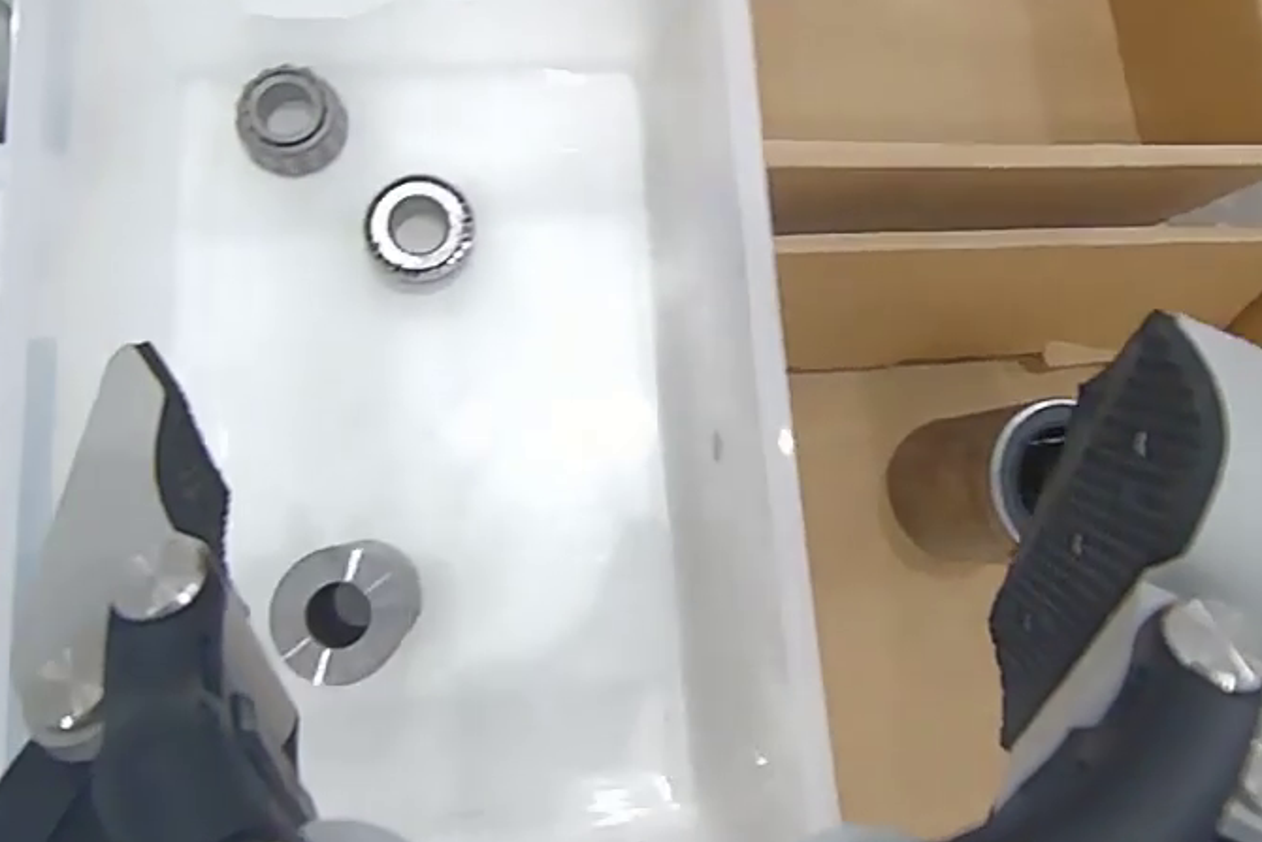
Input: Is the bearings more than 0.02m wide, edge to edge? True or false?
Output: true
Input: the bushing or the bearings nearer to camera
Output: bushing
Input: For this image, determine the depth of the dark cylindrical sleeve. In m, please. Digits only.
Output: 0.283
